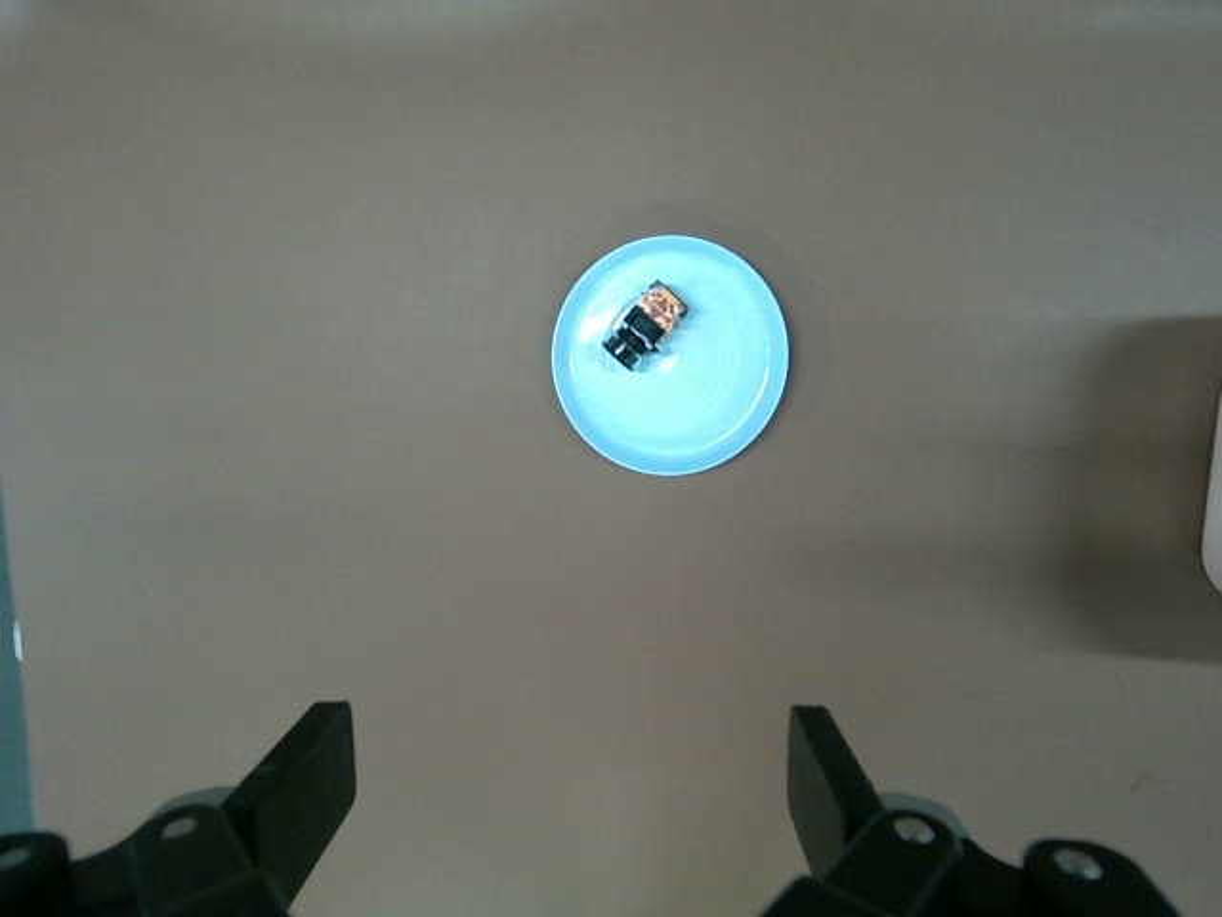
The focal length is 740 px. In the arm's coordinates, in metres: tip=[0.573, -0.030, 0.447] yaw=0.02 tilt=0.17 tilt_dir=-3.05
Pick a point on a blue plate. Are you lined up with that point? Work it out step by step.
Blue plate: at (697, 400)
Where the gripper would land: (698, 486)
Error right in the picture ~ 0.001 m
Error up in the picture ~ 0.070 m
Picture right, in the arm's axes = (cos(yaw), sin(yaw)) = (cos(0.02), sin(0.02)) = (1.000, 0.020)
Picture up, in the arm's axes = (-sin(yaw), cos(yaw)) = (-0.020, 1.000)
Move = error right * picture right + error up * picture up = 0.001 * (1.000, 0.020) + 0.070 * (-0.020, 1.000) = (0.000, 0.070) m
New position = tip + move = (0.573, -0.030) + (0.000, 0.070) = (0.573, 0.040) m
Length of the move = sqrt(0.000**2 + 0.070**2) = 0.070 m
Lined up (within 0.02 m)? 0.070 >= 0.02, so no
